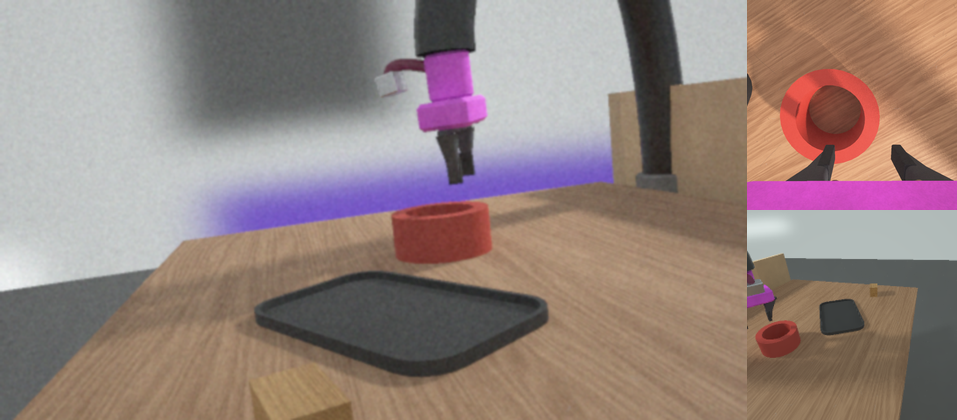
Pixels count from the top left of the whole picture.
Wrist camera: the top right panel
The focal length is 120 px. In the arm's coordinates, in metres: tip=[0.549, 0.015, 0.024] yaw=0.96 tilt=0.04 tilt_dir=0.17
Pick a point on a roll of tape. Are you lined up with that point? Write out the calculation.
Roll of tape: pixel (817, 138)
Where the gripper would land: (860, 138)
Error right in the image ≈ -0.054 m
Error up in the image ≈ -0.010 m
Image right, in the arm's axes = (cos(yaw), sin(yaw)) = (cos(0.96), sin(0.96)) = (0.574, 0.819)
Image up, in the arm's axes = (-sin(yaw), cos(yaw)) = (-0.819, 0.574)
Move = error right * image right + error up * image up = -0.054 * (0.574, 0.819) + (-0.010) * (-0.819, 0.574) = (-0.023, -0.050) m
Target = tip + move = (0.549, 0.015) + (-0.023, -0.050) = (0.526, -0.035) m
Length of the move = sqrt((-0.023)^2 + (-0.050)^2) = 0.055 m
Lined up (within 0.02 m)? 0.055 >= 0.02, so no
